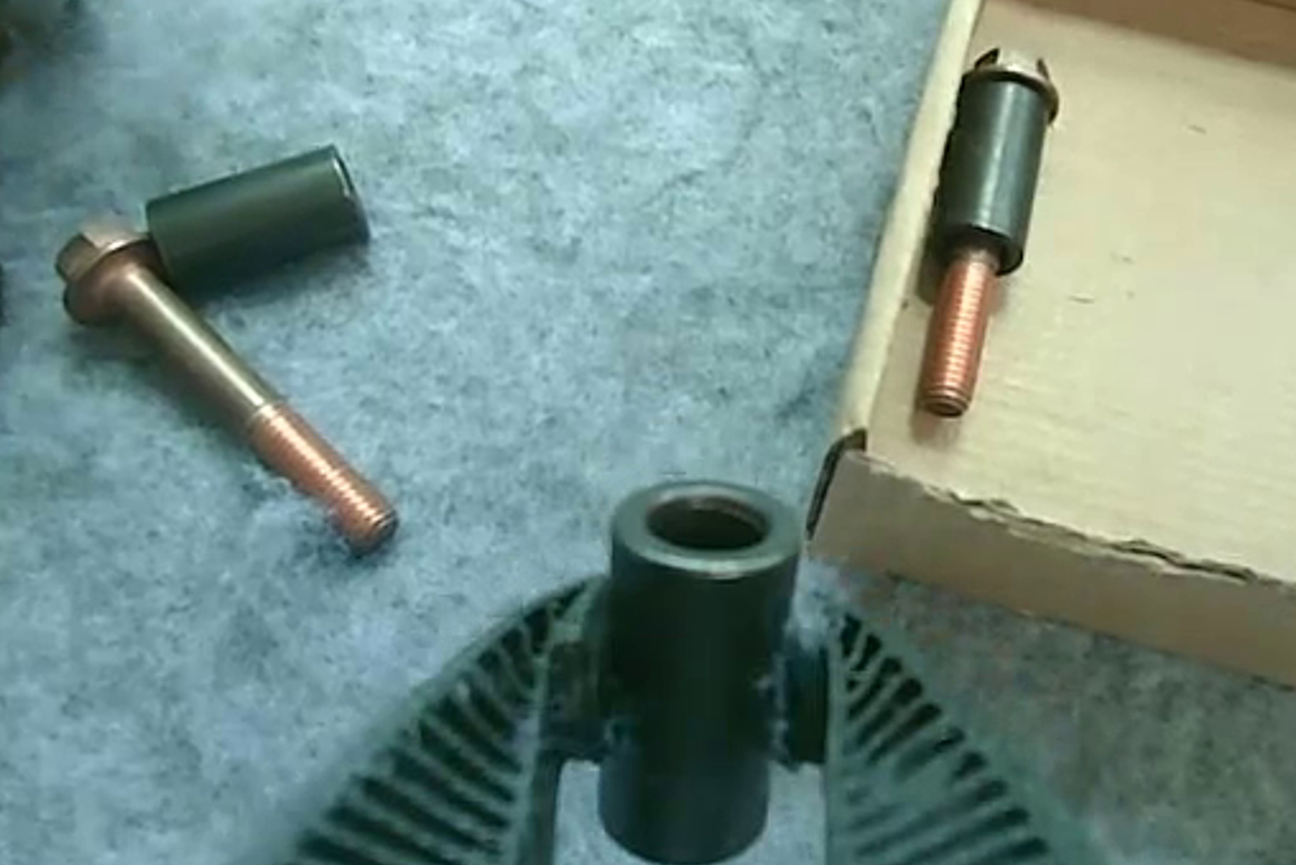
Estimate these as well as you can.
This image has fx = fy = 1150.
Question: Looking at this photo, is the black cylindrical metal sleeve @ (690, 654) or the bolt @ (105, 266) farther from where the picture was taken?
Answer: The bolt.

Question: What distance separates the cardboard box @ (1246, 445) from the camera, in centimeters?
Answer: About 21.3 cm.

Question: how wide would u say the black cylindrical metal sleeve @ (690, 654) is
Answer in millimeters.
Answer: About 19 mm.

